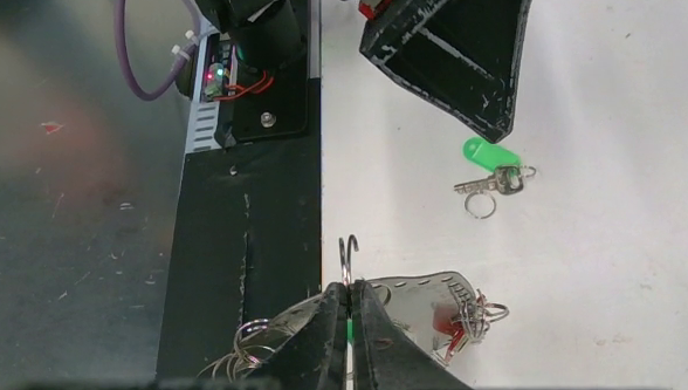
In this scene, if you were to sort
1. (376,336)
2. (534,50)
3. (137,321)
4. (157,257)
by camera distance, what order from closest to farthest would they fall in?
(376,336)
(137,321)
(157,257)
(534,50)

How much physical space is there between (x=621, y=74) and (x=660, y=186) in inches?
4.26

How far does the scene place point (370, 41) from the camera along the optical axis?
0.660 feet

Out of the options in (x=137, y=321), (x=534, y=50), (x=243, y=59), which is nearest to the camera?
(x=137, y=321)

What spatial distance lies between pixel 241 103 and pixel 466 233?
240 millimetres

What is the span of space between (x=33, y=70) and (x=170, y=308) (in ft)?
1.128

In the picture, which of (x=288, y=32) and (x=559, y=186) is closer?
(x=559, y=186)

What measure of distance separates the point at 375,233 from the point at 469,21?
0.217 metres

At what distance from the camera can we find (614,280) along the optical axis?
341 mm

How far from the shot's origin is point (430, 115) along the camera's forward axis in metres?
0.435

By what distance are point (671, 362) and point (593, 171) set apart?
0.146m

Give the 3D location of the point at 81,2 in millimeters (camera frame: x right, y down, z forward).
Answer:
(-301, -219, 600)

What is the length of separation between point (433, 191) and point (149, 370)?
0.841ft

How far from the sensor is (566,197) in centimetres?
37.6

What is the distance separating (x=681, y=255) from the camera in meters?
0.340

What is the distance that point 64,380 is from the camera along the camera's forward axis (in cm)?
38.2

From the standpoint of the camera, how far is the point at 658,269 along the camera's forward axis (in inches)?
13.33

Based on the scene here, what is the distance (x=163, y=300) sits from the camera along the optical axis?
0.398m

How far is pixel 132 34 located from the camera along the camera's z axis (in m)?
0.560

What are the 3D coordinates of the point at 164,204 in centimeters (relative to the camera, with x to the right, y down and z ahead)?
(-15.6, 0.9, 44.3)

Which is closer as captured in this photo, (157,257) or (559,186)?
(559,186)

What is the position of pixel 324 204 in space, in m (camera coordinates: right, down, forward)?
(-0.015, 0.008, 0.412)

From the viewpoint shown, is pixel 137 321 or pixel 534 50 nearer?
pixel 137 321
